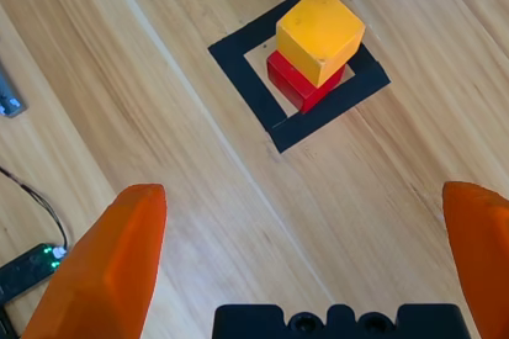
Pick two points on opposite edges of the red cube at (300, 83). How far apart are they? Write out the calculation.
Actual span ≈ 4.7 cm
Edges: (268, 77), (330, 90)
Apparent span = sqrt((330 - 268)^2 + (90 - 77)^2) = 63 px
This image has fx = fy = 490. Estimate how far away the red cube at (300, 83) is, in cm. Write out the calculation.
Distance = focal length * actual span / apparent span = 490 * 4.7 / 63 = 36.6 cm
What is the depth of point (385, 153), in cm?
36.4
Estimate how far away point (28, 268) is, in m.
0.340
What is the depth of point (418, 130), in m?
0.367
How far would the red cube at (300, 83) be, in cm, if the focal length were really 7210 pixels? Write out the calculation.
Distance = focal length * actual span / apparent span = 7210 * 4.7 / 63 = 537.9 cm
